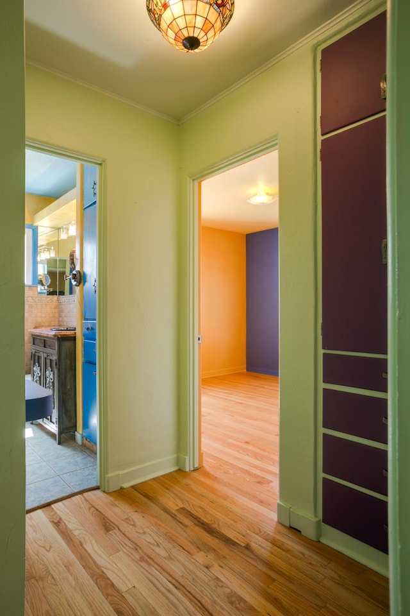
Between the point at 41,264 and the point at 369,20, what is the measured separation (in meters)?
4.29

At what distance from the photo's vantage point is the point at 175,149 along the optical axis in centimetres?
279

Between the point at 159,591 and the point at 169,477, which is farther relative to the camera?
the point at 169,477

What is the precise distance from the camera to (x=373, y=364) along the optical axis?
1.67 m

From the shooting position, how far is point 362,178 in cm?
170

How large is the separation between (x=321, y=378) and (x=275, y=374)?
15.6 feet

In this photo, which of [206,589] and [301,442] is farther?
[301,442]

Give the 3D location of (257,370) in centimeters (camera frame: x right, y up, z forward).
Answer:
(100, -120, 691)

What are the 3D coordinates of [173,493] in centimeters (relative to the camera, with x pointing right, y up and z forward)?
(-20, -121, 235)

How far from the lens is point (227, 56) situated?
204 cm

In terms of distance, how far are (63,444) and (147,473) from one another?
1128 mm

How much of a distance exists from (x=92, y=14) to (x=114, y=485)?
268 centimetres

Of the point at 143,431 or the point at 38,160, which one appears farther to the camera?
the point at 38,160

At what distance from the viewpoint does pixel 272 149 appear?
7.08 feet

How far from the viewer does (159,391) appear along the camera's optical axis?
2.66 metres

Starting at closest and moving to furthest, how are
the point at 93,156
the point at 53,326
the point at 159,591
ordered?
the point at 159,591, the point at 93,156, the point at 53,326

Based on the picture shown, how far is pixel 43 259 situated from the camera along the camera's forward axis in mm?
4719

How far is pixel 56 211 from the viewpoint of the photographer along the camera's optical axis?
423cm

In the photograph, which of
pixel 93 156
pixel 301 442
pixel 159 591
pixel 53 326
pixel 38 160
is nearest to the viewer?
pixel 159 591

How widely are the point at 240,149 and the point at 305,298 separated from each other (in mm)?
1071

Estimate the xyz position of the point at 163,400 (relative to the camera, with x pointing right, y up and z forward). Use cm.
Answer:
(-31, -69, 268)

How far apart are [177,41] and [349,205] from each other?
1112 mm

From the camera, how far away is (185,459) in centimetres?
268
